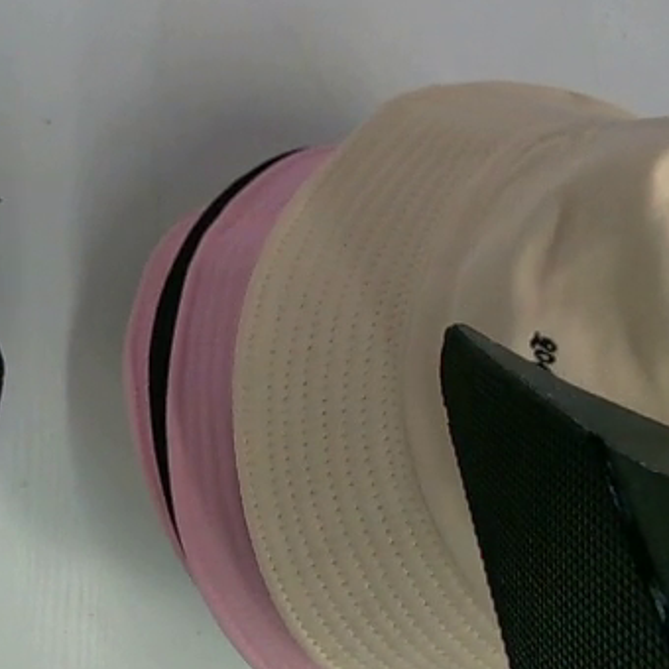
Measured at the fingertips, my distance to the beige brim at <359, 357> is eighty-six millimetres.
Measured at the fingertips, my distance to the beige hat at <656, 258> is one hundred nineteen millimetres.
